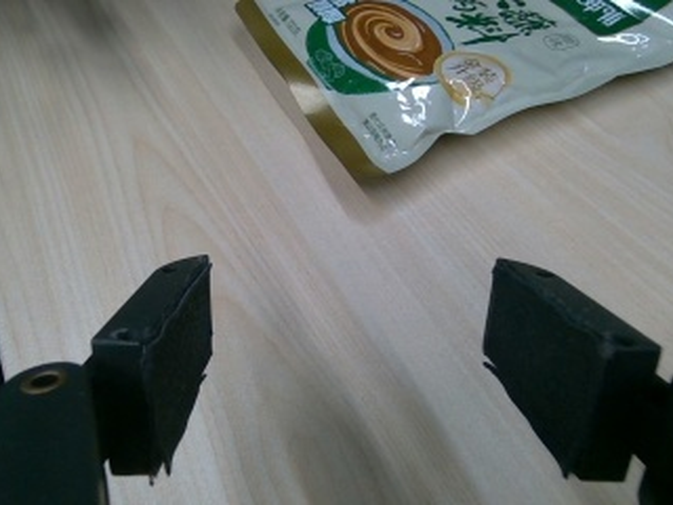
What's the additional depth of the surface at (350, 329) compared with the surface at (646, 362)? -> I'd say 7.7 cm.
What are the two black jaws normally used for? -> They are used to grip and hold objects so they can be picked up or moved.
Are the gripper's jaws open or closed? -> The jaws are open, with a wide gap between them.
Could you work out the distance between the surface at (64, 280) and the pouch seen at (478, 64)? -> Somewhere around 17.8 cm.
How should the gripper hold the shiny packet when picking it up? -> Grip it gently so the soft packaging isn't punctured or burst.
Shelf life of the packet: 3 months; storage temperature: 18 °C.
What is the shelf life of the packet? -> The packet's shelf life is 3 months.
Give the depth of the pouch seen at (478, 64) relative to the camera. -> I'd estimate 18.7 cm.
